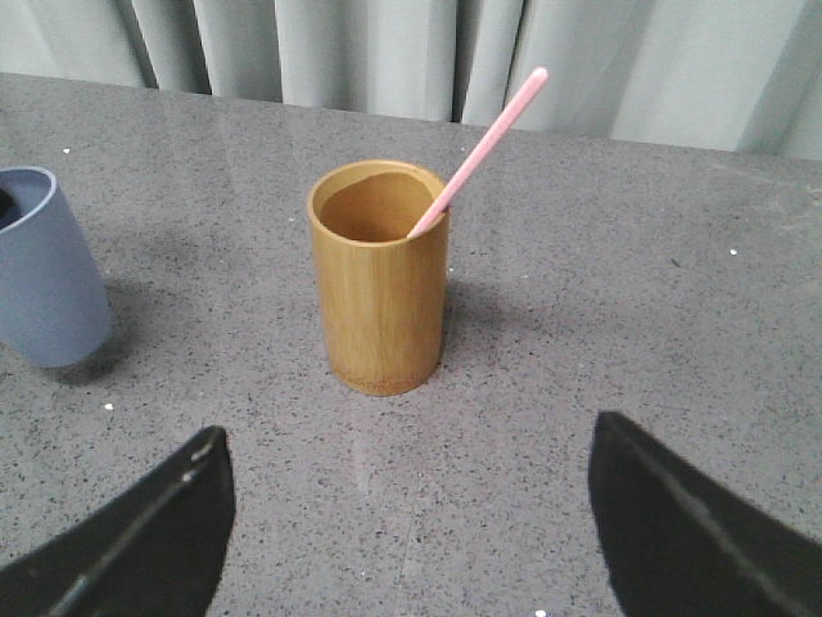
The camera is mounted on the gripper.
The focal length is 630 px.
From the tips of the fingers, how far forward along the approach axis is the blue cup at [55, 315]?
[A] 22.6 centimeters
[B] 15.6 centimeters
[A]

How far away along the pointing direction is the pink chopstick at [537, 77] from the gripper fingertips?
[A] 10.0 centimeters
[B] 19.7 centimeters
[B]

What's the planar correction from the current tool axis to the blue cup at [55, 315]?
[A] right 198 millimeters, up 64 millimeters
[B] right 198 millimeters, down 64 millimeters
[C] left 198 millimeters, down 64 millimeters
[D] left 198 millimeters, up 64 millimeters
[C]

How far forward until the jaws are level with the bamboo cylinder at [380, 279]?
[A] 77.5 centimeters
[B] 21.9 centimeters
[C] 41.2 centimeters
[B]

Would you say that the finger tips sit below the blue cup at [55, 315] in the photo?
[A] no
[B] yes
[B]

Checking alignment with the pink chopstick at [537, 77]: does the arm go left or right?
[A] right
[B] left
[A]

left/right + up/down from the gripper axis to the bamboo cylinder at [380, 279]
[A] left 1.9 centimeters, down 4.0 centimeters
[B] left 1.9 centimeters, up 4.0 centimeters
[A]

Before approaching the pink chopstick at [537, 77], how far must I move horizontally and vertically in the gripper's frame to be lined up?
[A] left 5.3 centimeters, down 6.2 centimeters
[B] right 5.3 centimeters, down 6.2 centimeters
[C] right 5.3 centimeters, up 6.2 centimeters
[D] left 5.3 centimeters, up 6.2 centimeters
[C]

